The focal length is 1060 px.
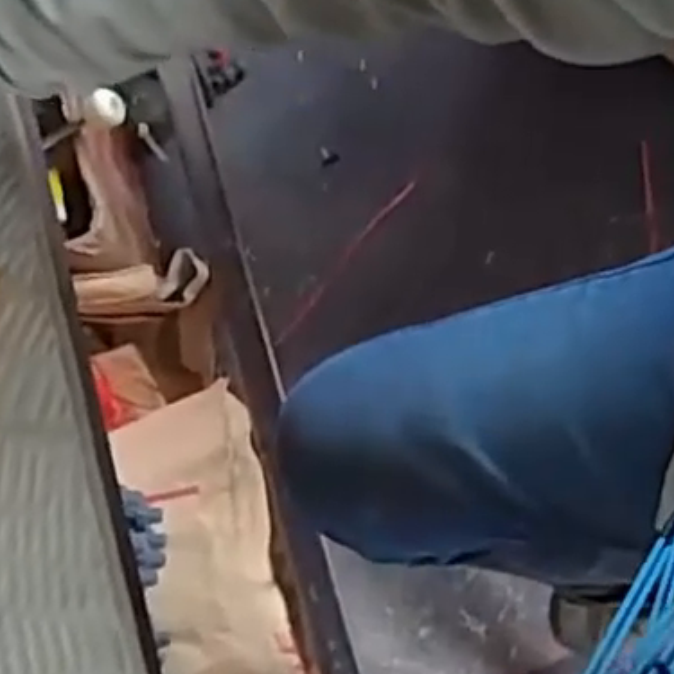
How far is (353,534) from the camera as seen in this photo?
65.6 centimetres

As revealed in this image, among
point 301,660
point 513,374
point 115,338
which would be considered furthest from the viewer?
point 115,338

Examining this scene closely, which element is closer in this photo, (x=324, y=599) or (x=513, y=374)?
(x=513, y=374)

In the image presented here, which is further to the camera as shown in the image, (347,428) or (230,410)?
(230,410)

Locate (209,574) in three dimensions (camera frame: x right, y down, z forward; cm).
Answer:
(-10.6, 20.4, 96.5)

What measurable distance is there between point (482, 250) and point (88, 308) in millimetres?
409

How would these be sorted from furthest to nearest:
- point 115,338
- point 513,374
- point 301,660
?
1. point 115,338
2. point 301,660
3. point 513,374

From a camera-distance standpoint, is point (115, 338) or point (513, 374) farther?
point (115, 338)

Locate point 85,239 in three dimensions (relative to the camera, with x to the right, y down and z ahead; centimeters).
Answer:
(-22.4, -9.1, 101.3)

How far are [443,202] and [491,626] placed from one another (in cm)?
45.2

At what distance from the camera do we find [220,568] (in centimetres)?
97.4

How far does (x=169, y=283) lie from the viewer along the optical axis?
1067mm

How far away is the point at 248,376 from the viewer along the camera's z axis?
3.400 ft

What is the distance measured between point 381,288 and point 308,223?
13.1 cm

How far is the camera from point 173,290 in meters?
1.068

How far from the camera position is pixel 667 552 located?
434 millimetres

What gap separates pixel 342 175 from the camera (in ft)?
4.013

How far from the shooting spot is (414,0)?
0.348 metres

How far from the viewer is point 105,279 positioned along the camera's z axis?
1.044 m

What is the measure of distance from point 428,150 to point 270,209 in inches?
7.52

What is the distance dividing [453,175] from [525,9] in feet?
2.897

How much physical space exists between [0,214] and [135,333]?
67.8cm

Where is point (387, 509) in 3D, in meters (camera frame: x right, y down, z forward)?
(0.031, 0.098, 0.619)
